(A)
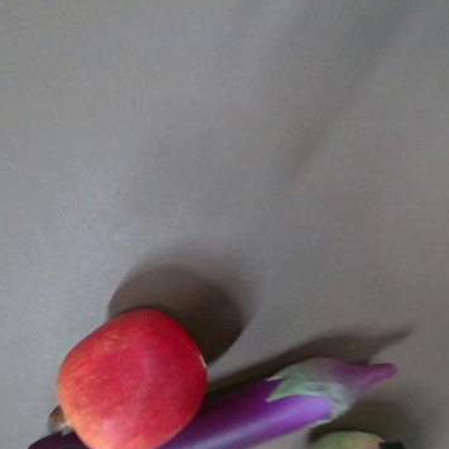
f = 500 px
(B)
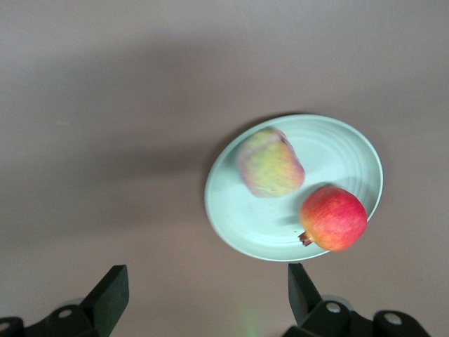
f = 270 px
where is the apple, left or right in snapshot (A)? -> left
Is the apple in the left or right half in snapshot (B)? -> right
